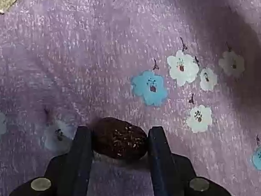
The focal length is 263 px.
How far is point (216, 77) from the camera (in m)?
0.180
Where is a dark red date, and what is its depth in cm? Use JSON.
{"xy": [121, 139], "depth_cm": 12.1}
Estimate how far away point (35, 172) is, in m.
0.121
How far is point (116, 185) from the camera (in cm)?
13.0
